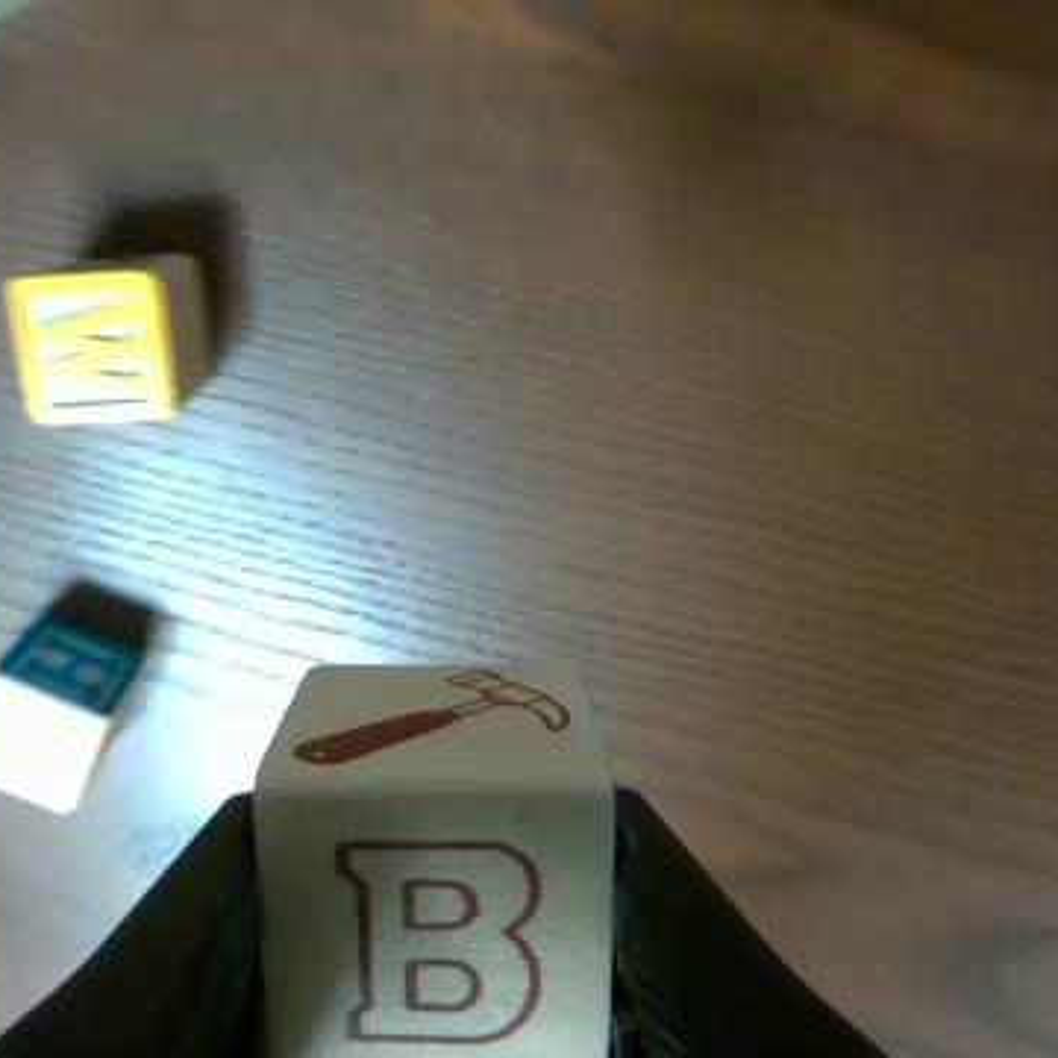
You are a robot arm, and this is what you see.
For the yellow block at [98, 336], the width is 3.5 centimeters.
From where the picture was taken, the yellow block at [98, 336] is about 18.8 centimeters away.
